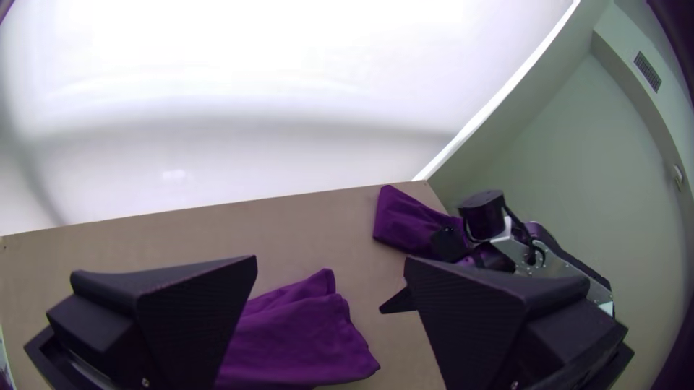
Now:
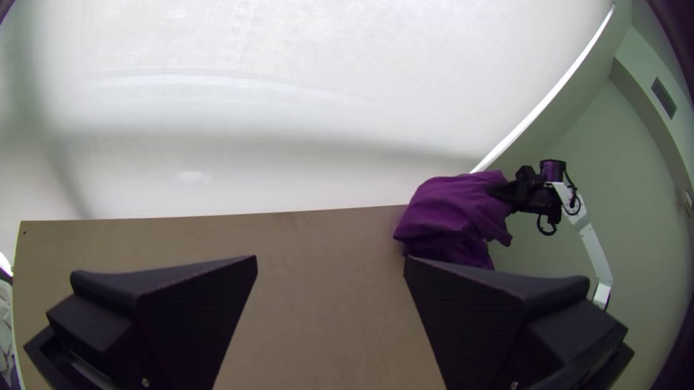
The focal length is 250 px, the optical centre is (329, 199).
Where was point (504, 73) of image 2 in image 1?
[472, 43]
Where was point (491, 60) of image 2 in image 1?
[456, 29]
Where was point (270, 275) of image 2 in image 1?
hidden
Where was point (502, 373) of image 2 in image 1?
on the gripper
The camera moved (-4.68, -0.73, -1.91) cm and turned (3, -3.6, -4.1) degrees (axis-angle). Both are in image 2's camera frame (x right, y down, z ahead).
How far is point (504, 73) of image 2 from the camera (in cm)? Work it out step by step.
Match in image 1: (472, 43)
Lens distortion: too large to triangulate
Depth ~ 47.4 cm
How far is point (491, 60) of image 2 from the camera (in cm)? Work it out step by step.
Match in image 1: (456, 29)
Lens distortion: too large to triangulate
Depth ~ 42.4 cm
